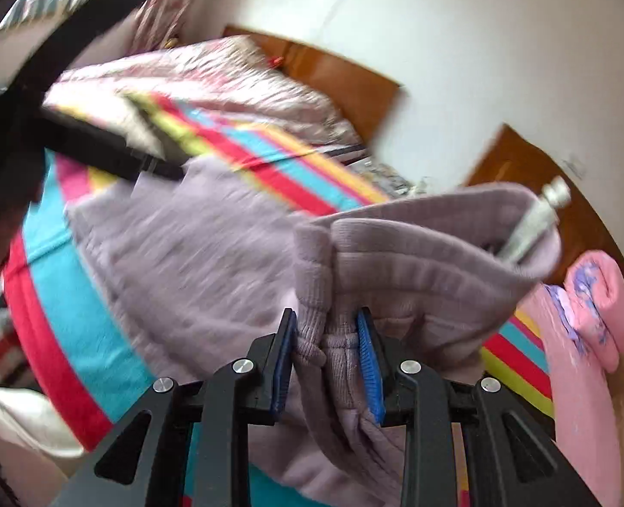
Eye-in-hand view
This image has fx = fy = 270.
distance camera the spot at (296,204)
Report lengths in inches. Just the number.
14.4

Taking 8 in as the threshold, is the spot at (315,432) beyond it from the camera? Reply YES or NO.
NO.

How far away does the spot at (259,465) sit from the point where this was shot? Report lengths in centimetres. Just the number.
13.2

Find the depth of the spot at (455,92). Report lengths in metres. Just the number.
1.186

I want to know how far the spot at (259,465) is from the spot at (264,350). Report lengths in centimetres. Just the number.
11.4

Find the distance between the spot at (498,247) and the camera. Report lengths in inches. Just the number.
5.5

